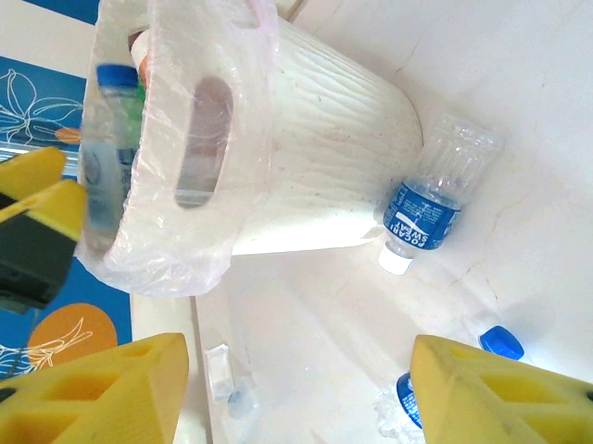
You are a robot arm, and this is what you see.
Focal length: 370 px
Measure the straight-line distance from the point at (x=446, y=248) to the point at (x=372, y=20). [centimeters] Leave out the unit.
31
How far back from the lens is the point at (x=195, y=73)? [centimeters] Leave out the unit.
21
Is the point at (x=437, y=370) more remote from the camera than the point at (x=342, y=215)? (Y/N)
N
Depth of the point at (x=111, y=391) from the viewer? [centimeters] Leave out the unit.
6
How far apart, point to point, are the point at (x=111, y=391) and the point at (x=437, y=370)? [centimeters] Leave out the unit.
6
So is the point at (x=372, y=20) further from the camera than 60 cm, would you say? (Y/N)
N
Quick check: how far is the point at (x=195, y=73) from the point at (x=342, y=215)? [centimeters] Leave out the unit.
19
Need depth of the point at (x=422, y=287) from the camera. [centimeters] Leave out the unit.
39
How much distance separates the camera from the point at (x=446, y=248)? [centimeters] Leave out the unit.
37
